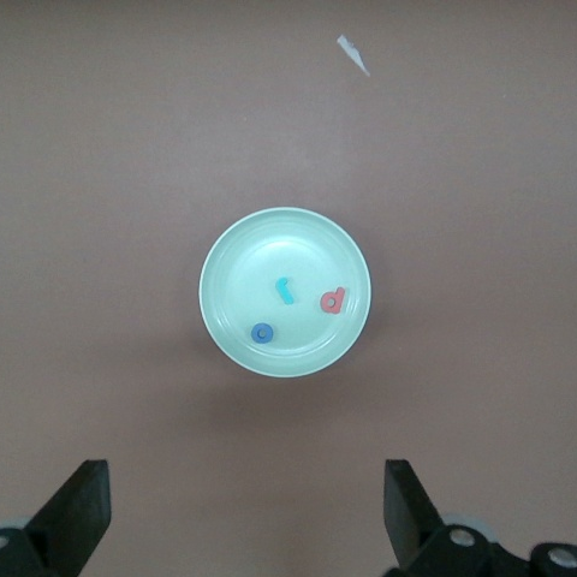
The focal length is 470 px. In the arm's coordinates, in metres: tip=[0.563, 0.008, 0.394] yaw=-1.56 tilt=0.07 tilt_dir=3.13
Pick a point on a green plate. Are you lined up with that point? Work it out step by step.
Green plate: pixel (286, 277)
Where the gripper would land: (269, 294)
Error right in the picture ≈ 0.020 m
Error up in the picture ≈ 0.020 m
Picture right, in the arm's axes = (cos(yaw), sin(yaw)) = (cos(-1.56), sin(-1.56)) = (0.011, -1.000)
Picture up, in the arm's axes = (-sin(yaw), cos(yaw)) = (1.000, 0.011)
Move = error right × picture right + error up × picture up = 0.020 × (0.011, -1.000) + 0.020 × (1.000, 0.011) = (0.020, -0.020) m
Goal = tip + move = (0.563, 0.008) + (0.020, -0.020) = (0.583, -0.012) m
Distance to move = √(0.020² + (-0.020)²) = 0.028 m
Lined up (within 0.02 m)? 0.028 ≥ 0.02, so no
